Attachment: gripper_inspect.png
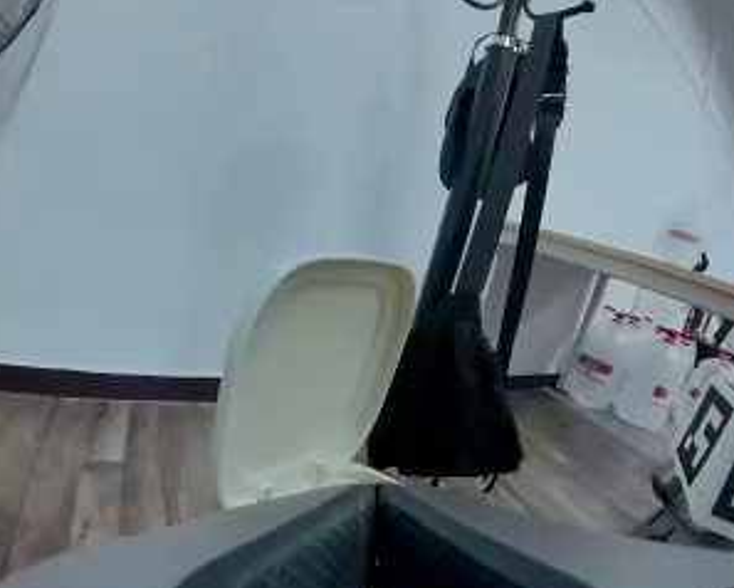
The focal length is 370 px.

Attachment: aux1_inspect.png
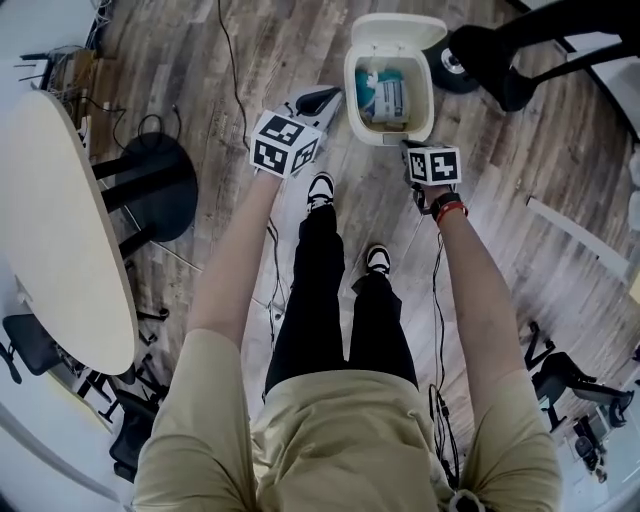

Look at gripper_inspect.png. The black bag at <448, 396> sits 488 millimetres from the camera.
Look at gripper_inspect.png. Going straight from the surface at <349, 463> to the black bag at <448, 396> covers 170 millimetres.
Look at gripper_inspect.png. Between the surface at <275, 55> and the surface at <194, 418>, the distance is 1028 millimetres.
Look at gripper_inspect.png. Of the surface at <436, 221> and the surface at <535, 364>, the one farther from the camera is the surface at <535, 364>.
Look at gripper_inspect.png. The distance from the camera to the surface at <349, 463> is 386 millimetres.
